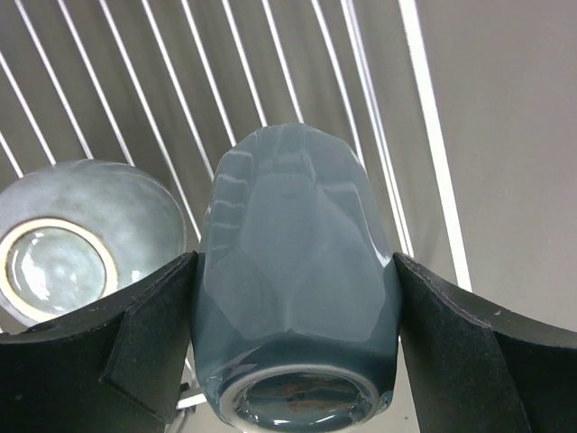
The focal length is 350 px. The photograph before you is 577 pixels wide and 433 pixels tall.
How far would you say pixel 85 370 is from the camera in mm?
68

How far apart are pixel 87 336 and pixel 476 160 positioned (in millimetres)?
308

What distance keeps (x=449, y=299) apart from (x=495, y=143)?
25.1cm

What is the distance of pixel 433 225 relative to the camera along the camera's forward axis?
30.7 centimetres

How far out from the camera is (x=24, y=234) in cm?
15.5

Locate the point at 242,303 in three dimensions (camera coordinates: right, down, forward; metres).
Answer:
(-0.015, 0.025, 0.101)

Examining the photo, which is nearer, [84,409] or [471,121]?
[84,409]

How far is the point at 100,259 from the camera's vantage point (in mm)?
160

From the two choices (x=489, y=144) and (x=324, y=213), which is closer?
(x=324, y=213)

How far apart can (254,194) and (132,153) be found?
191 millimetres

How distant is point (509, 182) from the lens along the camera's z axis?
0.303 m

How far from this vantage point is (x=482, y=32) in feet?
0.886

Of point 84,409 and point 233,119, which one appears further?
point 233,119

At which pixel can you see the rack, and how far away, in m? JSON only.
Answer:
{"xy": [135, 90], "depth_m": 0.262}

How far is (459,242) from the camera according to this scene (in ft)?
0.690

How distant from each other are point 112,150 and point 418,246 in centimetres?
26.6

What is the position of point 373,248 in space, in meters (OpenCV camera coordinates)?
(0.027, 0.011, 0.118)

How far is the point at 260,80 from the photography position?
267 millimetres
